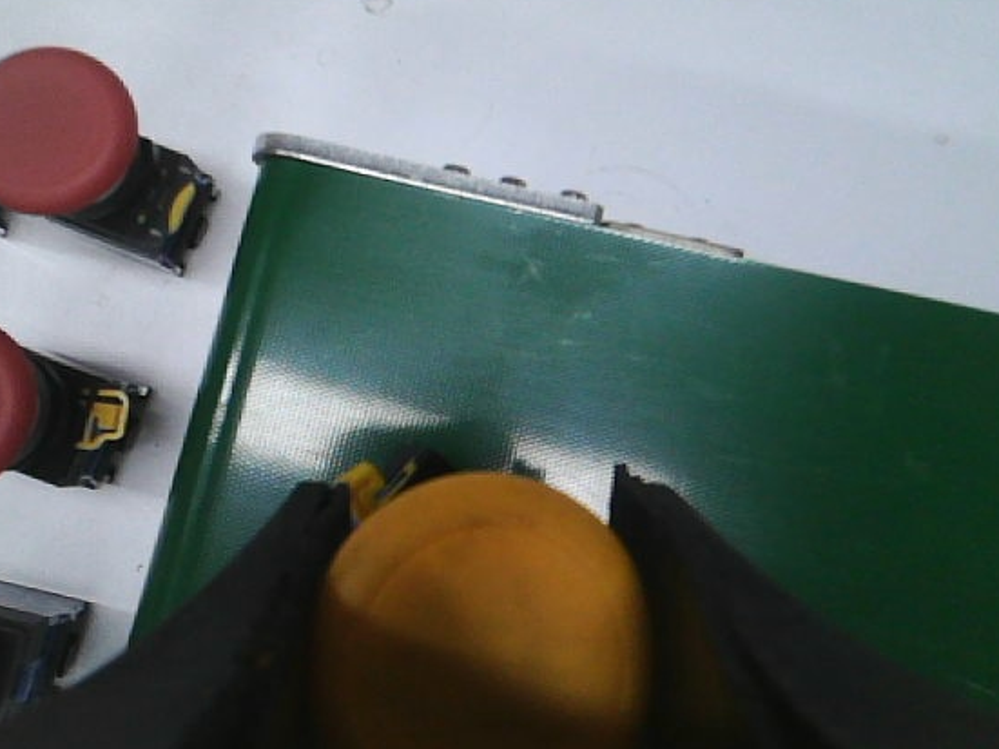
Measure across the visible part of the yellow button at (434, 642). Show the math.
Real size ≈ 3.8 cm
Edges: (314, 642), (649, 642)
Size in pixels = 649 − 314 = 335 px
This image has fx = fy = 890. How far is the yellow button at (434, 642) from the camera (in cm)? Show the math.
Distance from the camera = focal length × real size ÷ size in pixels = 890 × 3.8 ÷ 335 = 10.1 cm
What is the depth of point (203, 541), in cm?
18.8
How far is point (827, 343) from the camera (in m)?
0.197
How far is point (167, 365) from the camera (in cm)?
26.0
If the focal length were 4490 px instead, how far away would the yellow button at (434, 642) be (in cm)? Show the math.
Distance from the camera = focal length × real size ÷ size in pixels = 4490 × 3.8 ÷ 335 = 50.9 cm
